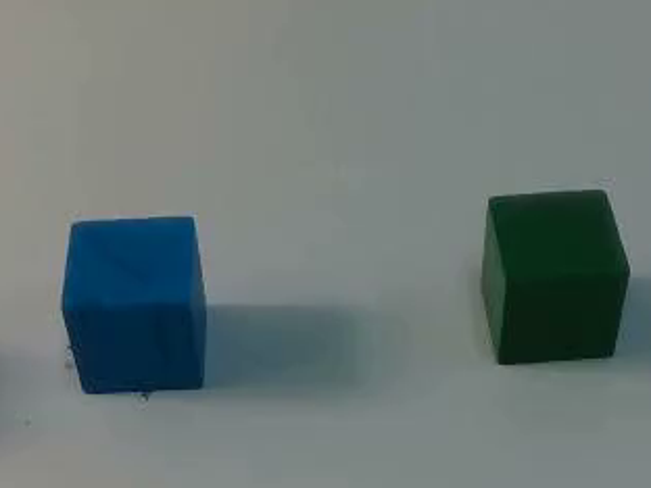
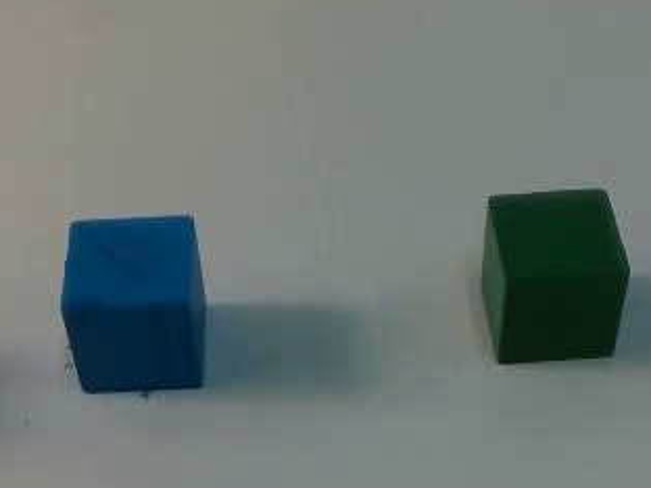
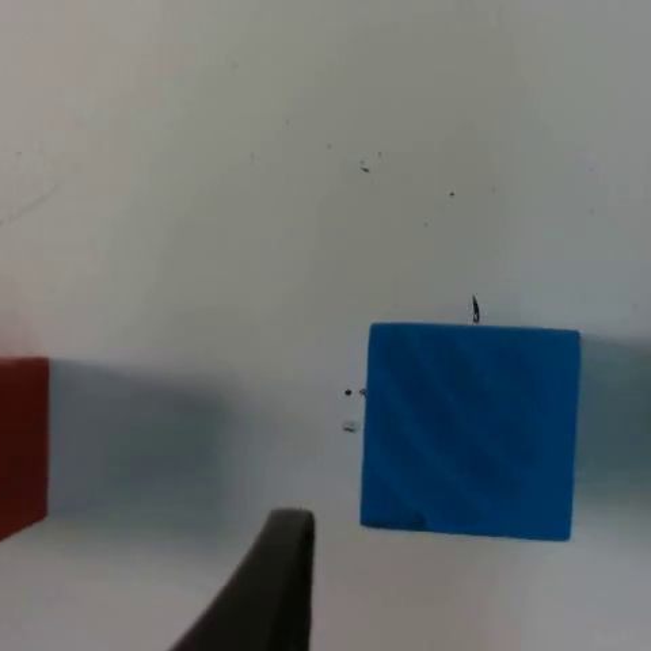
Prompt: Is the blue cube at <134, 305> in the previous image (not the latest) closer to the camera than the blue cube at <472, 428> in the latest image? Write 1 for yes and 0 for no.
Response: 0

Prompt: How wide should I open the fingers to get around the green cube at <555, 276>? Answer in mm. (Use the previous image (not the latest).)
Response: 62 millimetres

